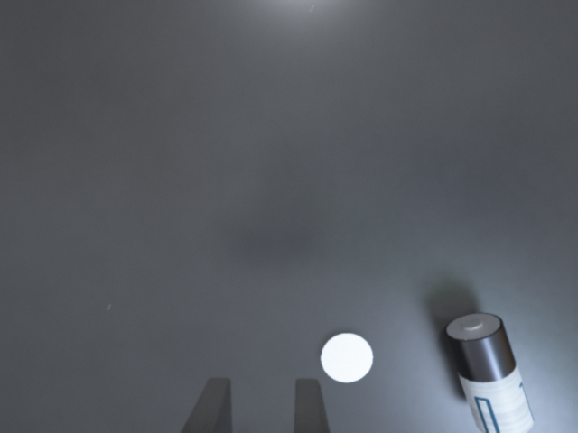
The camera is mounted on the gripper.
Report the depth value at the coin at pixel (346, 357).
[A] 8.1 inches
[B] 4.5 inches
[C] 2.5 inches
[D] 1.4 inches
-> [A] 8.1 inches
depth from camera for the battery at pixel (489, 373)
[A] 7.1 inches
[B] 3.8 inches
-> [A] 7.1 inches
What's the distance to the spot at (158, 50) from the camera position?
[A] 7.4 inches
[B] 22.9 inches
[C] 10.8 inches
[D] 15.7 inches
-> [A] 7.4 inches
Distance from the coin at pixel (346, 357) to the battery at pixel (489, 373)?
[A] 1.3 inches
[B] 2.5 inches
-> [B] 2.5 inches
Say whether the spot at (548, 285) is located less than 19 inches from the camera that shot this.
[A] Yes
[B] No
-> [A] Yes
